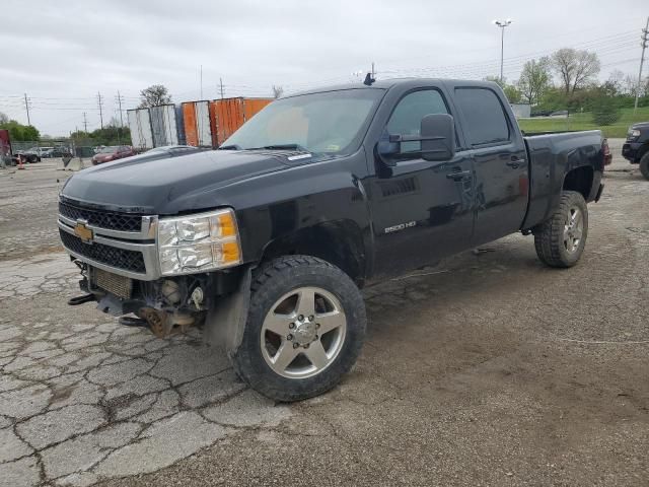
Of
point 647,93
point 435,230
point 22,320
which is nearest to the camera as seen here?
point 435,230

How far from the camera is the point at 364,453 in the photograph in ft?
8.61

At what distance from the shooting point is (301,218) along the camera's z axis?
310 cm

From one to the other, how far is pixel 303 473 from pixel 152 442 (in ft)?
2.80

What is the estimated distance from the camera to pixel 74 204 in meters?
3.30

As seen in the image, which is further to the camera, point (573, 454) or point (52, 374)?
point (52, 374)

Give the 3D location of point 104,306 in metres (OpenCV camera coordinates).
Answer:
(-1.35, 0.39, 3.30)

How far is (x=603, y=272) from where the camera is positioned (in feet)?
18.0

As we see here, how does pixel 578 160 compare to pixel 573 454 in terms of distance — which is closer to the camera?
pixel 573 454

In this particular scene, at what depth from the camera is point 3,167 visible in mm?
36094

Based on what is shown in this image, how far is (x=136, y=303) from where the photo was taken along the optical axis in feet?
10.2

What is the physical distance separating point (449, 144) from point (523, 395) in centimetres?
162

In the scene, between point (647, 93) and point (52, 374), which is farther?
point (647, 93)

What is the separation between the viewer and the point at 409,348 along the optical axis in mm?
3857

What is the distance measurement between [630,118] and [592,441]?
47.8 meters

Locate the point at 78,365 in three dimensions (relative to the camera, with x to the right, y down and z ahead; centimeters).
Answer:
(-173, 86, 377)

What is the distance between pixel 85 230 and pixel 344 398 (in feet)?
5.98

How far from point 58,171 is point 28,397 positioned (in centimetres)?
2964

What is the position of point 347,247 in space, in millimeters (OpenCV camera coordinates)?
(148, 23, 3482)

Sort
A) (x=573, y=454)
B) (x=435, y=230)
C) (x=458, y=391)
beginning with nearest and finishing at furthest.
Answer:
(x=573, y=454) < (x=458, y=391) < (x=435, y=230)

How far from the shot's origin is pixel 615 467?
2.46 meters

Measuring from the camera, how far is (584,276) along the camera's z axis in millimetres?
5391

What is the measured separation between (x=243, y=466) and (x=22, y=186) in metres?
20.7
